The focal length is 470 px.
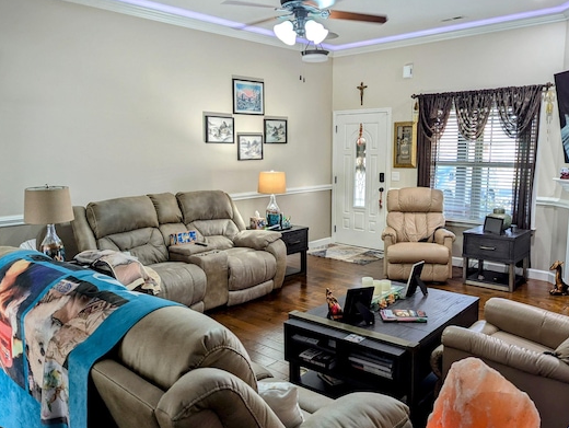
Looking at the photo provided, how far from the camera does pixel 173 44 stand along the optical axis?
17.0 feet

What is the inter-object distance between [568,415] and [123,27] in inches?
190

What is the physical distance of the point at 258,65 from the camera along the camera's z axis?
6.06m

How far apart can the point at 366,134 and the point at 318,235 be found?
1.68 meters

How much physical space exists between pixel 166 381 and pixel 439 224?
4809mm

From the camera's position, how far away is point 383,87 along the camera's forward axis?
6.52 meters

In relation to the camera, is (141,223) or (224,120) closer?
(141,223)

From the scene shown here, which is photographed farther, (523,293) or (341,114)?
(341,114)

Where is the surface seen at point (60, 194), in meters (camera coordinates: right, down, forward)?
(-1.69, -0.15, 3.64)

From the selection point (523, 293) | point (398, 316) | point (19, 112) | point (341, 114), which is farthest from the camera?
point (341, 114)

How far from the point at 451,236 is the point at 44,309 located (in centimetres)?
451

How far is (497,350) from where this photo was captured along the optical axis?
2.28 m

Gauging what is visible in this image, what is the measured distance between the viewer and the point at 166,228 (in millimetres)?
4810

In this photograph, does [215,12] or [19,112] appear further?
[215,12]

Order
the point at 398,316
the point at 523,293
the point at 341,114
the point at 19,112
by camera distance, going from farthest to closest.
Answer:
the point at 341,114 → the point at 523,293 → the point at 19,112 → the point at 398,316

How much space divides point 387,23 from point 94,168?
3.62 metres

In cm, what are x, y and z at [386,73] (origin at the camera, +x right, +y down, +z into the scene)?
(141, -193, 647)

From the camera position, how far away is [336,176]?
7257mm

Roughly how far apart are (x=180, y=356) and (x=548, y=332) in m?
2.27

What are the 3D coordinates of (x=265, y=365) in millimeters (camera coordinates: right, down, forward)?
(-134, 1064, 3356)

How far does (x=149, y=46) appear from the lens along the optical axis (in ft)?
16.3

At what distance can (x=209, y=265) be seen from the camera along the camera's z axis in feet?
14.2

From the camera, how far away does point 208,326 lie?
1.33 meters
